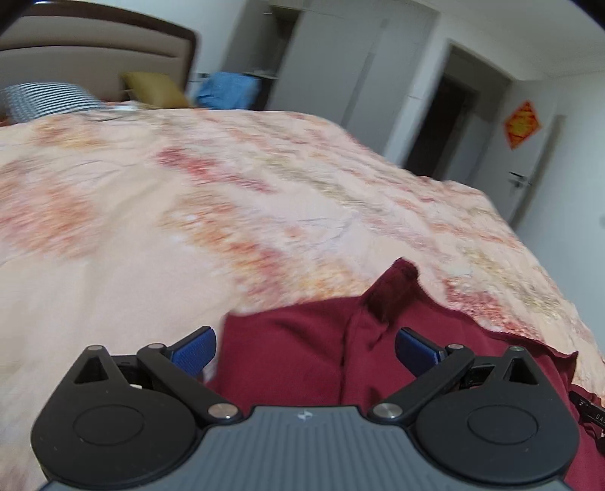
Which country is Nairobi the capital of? Kenya
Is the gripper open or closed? The gripper is open, with its two fingers apart.
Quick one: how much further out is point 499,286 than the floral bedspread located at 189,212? 6.6 inches
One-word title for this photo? Bedroom
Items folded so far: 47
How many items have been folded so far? 47 items
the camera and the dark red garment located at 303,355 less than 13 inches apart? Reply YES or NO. YES
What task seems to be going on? The robot seems to be handling or folding a dark red cloth on a bed.
